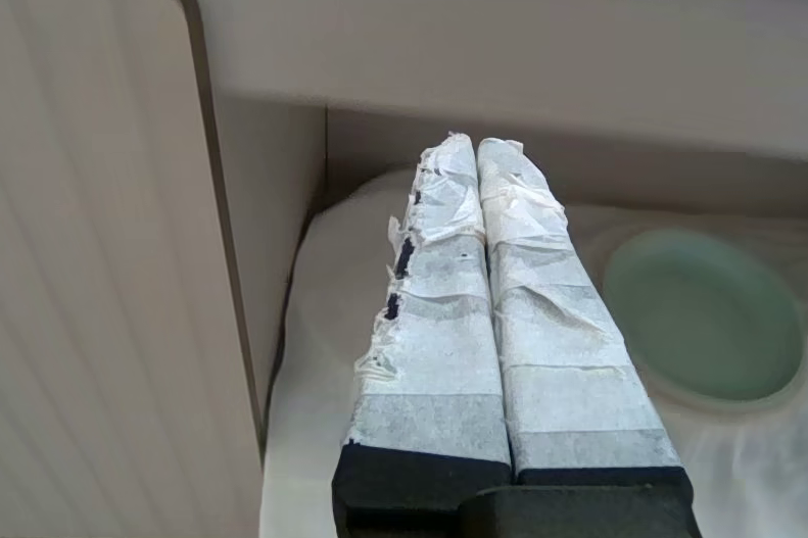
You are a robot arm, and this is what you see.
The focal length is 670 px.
Query: Tell me the width of the green plate in the real world. Reply in plain English.
Result: About 19.5 centimeters, judging by the image.
Query: What's the depth of the green plate in this frame? Reply in plain English.
Result: Close to 67.9 centimeters.
